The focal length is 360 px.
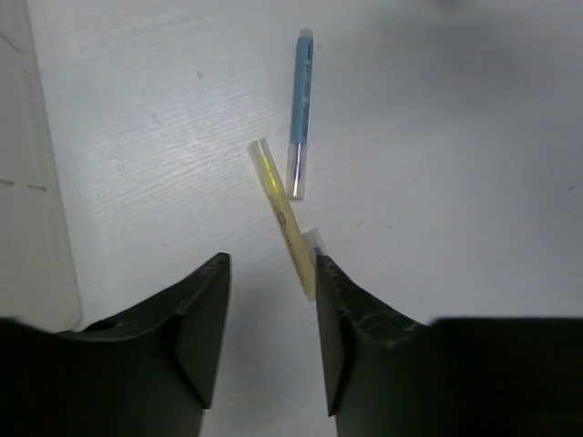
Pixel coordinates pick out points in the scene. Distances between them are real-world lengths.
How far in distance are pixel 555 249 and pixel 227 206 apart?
285 mm

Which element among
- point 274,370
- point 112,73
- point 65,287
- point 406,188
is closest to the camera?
point 65,287

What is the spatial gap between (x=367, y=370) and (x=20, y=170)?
20.1 cm

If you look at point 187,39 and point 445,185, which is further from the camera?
point 445,185

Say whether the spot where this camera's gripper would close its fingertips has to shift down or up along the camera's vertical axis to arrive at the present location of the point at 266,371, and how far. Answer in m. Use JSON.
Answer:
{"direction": "down", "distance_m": 0.091}

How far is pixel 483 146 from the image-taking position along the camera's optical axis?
0.29 metres

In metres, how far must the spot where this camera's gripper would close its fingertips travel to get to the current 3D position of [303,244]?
0.11

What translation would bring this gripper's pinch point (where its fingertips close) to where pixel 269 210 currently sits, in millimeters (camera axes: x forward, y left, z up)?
(106, 6, 25)

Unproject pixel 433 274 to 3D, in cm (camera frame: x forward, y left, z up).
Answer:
(28.4, -11.8, -4.2)

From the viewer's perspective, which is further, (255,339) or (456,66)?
(456,66)

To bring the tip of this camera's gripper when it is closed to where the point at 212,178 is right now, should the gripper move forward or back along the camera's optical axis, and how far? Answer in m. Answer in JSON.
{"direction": "forward", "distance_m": 0.098}

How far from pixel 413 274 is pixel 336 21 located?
20.2cm

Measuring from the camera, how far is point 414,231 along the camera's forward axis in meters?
0.28

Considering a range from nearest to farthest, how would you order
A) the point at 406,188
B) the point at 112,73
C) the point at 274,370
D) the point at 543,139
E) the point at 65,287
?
1. the point at 65,287
2. the point at 112,73
3. the point at 274,370
4. the point at 406,188
5. the point at 543,139

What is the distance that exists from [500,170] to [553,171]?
0.06 meters

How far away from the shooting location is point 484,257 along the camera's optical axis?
29.4cm

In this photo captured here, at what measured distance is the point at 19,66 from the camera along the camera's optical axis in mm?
200

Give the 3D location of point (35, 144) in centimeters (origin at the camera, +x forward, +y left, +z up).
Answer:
(20.3, 14.4, 4.5)

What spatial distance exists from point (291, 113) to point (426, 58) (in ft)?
0.40

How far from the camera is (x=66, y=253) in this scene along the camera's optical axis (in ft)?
0.73

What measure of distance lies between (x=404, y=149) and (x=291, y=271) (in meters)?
0.13

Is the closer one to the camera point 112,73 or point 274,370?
point 112,73

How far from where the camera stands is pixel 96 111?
0.23 meters

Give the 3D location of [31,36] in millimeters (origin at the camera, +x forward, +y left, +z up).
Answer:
(222, 159, 116)

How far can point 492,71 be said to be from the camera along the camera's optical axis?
295mm

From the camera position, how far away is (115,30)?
233 mm

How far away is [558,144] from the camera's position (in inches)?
12.18
